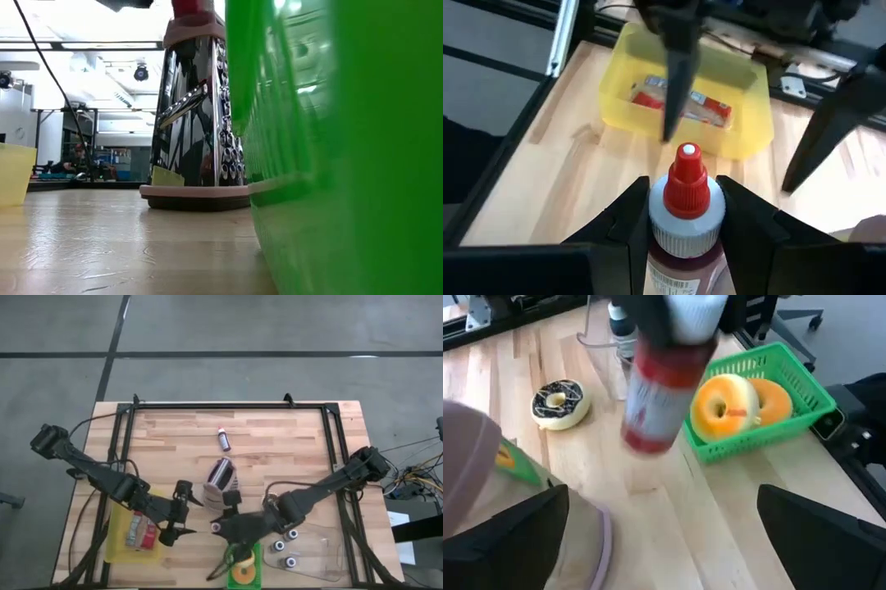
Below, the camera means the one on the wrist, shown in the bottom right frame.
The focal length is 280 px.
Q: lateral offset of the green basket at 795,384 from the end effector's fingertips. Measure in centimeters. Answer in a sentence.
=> That's 17 cm right.
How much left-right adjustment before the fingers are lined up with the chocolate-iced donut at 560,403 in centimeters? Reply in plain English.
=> 12 cm left to line up with the chocolate-iced donut at 560,403.
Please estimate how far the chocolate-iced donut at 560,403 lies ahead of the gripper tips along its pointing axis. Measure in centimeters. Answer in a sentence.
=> That'd be 28 cm.
